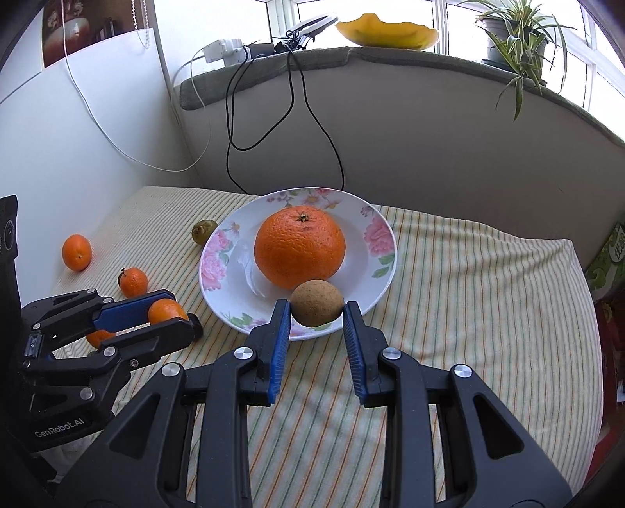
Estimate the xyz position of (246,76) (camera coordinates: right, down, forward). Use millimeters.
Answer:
(-131, -330, 366)

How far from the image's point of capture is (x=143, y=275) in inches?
8.91

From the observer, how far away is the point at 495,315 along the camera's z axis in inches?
6.43

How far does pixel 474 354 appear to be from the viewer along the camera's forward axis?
145mm

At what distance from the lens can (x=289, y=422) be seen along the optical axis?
0.433ft

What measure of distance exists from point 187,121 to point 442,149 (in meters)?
0.580

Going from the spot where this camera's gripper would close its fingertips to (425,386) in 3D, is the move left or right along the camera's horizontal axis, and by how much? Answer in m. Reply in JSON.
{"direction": "right", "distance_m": 0.035}

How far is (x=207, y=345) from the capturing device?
0.182 meters

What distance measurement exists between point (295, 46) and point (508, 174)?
538 mm

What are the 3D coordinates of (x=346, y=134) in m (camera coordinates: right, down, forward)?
(0.059, -0.208, 0.408)

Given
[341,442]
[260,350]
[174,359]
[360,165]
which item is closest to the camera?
[260,350]

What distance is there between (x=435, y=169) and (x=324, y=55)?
0.284 meters

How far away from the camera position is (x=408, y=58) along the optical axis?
0.883ft

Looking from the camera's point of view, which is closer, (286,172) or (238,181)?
(286,172)

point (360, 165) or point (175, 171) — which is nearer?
point (360, 165)

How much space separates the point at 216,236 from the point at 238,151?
357mm

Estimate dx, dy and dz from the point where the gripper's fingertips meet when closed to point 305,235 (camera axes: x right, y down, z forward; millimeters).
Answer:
(-8, -45, 46)

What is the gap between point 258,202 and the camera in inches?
10.39

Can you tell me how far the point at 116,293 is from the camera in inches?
9.15

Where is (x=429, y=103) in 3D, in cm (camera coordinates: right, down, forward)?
(18.8, -23.5, 31.1)

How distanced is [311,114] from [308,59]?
0.108m

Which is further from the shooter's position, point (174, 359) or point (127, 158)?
point (127, 158)

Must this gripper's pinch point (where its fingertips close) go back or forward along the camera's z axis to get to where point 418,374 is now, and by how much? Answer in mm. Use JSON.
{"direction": "back", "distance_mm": 65}

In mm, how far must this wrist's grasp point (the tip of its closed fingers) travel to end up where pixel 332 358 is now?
60

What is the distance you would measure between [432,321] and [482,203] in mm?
355

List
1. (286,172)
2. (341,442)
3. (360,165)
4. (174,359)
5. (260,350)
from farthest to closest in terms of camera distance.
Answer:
1. (286,172)
2. (360,165)
3. (174,359)
4. (341,442)
5. (260,350)

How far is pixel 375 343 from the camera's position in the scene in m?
0.085
